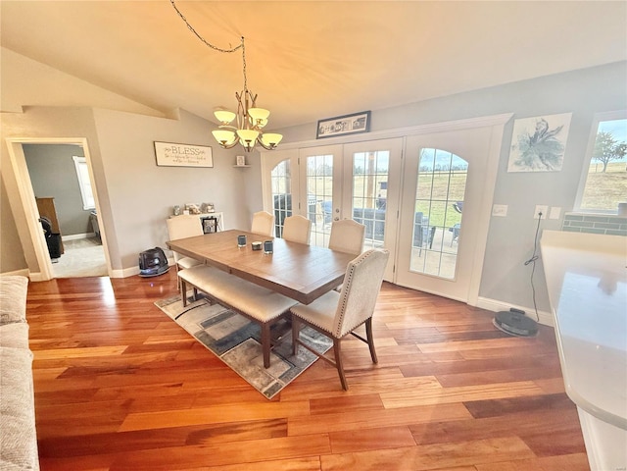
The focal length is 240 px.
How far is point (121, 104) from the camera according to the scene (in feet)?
11.6

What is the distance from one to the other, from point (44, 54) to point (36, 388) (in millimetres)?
3502

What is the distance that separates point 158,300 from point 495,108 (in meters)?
4.03

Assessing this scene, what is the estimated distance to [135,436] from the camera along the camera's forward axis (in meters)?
1.34

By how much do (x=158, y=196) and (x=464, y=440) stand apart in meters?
4.35

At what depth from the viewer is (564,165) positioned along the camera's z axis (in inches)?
79.3

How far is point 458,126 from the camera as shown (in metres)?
2.43

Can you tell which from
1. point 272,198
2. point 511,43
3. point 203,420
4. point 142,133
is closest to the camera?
point 203,420

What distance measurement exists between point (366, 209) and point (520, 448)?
2.51 meters

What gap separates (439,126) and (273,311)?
2472mm

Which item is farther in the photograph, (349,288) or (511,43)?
(511,43)

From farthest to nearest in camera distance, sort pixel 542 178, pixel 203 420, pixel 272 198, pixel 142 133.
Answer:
pixel 272 198 → pixel 142 133 → pixel 542 178 → pixel 203 420

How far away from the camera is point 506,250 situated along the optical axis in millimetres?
2381

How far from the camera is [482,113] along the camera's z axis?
231cm

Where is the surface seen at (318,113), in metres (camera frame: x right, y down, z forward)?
(0.07, -1.66, 3.28)

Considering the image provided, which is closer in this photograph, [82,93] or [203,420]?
[203,420]

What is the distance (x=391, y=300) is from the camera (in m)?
2.79

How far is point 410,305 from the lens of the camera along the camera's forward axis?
8.77ft

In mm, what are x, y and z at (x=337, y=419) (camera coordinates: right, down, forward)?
(142, 1085, 1425)

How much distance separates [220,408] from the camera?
1.49 m

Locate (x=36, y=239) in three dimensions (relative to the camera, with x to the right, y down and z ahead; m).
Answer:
(-3.79, 0.06, 3.30)

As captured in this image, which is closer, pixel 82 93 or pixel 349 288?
pixel 349 288

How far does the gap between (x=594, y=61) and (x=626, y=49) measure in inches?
6.0
